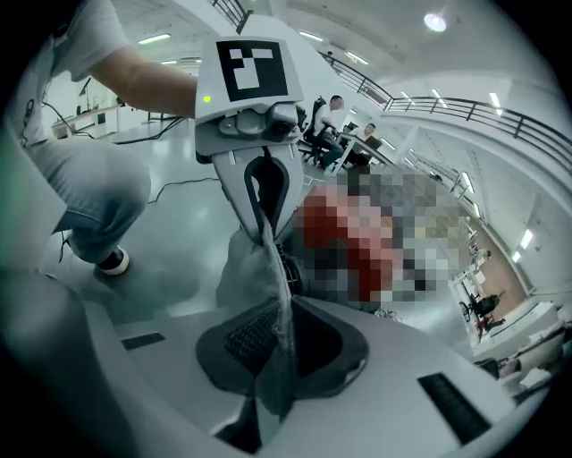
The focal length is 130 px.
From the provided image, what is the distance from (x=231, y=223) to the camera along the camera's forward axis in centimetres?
68.8

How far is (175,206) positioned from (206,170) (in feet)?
1.586

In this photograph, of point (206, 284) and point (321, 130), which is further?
point (321, 130)

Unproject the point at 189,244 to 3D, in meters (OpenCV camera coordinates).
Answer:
(-0.420, 0.068, 0.509)

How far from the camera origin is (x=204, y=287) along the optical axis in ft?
1.394

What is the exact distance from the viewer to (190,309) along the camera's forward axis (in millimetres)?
354

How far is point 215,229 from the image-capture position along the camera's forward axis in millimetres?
622

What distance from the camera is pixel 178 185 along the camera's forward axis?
27.83 inches

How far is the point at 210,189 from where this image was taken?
31.57 inches

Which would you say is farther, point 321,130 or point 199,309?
point 321,130

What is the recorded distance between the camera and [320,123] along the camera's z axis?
183.8cm

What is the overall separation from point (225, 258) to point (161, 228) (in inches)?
13.52

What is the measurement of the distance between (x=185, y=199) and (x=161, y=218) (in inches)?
7.60

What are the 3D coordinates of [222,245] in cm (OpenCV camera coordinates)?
(-29.3, 7.6, 58.1)

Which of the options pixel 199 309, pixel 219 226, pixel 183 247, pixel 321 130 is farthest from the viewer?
pixel 321 130

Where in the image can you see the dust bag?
[239,268]

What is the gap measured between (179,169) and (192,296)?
0.955 m

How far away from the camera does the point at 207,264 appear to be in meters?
0.491
